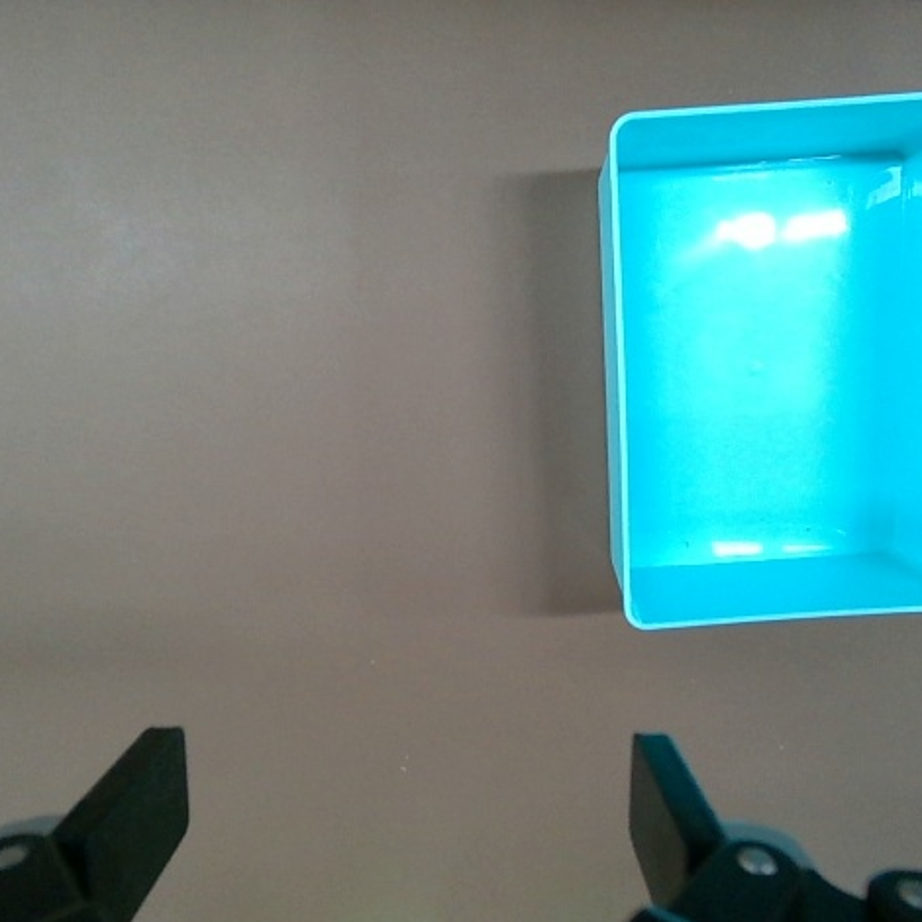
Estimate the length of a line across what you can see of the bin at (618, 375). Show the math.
True size ≈ 32.8 cm
Edge pixels: (807, 101), (824, 617)
Size in the image = √((824 - 807)² + (617 - 101)²) = 516 px
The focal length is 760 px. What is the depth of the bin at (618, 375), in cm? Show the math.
Distance from the camera = focal length · true size / size in the image = 760 · 32.8 / 516 = 48.3 cm
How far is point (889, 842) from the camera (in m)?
0.641
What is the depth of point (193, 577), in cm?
60.2
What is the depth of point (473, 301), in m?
0.564
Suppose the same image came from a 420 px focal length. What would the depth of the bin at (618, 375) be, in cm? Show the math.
Distance from the camera = focal length · true size / size in the image = 420 · 32.8 / 516 = 26.7 cm
